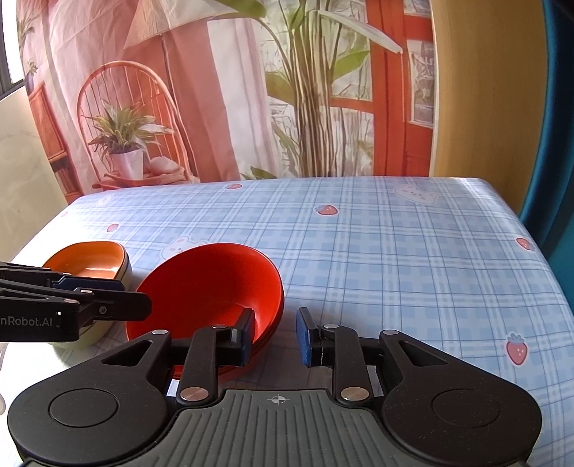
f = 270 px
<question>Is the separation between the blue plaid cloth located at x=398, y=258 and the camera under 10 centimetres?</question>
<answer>No</answer>
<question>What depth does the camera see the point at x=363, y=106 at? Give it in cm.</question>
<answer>41.5 centimetres</answer>
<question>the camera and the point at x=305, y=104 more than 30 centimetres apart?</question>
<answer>Yes</answer>
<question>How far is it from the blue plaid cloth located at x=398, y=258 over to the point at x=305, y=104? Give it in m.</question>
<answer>0.323 metres</answer>
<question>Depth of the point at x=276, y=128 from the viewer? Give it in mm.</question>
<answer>492 millimetres</answer>
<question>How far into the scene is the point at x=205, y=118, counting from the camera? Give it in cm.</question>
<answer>51.6 centimetres</answer>
